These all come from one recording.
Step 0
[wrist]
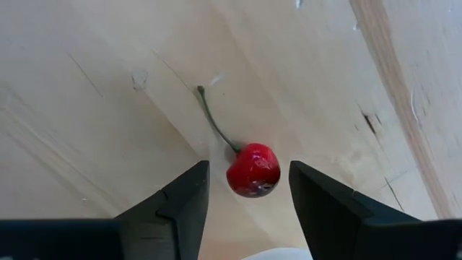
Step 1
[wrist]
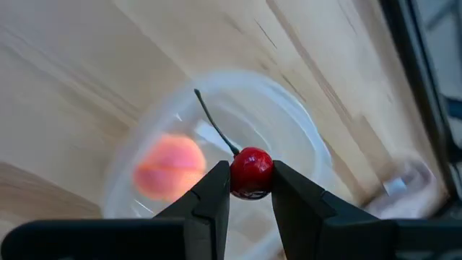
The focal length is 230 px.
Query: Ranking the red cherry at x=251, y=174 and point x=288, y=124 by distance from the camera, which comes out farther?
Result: point x=288, y=124
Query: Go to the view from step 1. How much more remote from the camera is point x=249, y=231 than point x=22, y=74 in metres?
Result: 0.128 m
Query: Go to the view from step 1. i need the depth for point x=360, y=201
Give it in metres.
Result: 0.347 m
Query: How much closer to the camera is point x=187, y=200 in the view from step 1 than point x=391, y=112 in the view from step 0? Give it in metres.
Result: 0.049 m
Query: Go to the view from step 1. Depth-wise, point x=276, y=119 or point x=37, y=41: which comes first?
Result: point x=37, y=41
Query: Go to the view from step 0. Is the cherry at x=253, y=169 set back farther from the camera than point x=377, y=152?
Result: nope
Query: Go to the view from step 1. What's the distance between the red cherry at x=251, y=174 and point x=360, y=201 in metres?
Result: 0.322 m
